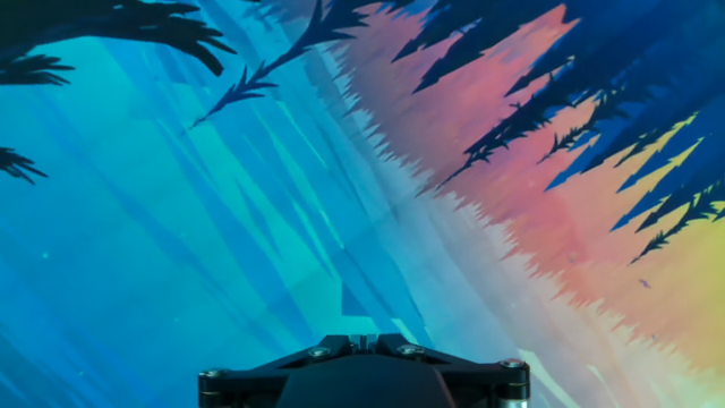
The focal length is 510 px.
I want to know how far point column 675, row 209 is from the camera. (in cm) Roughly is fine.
31 centimeters
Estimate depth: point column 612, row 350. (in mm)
316 millimeters
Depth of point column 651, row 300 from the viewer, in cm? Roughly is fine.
32 centimeters
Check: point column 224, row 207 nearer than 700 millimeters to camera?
Yes
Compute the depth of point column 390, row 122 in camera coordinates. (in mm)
290 millimeters
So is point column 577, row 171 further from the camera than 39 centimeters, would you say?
No
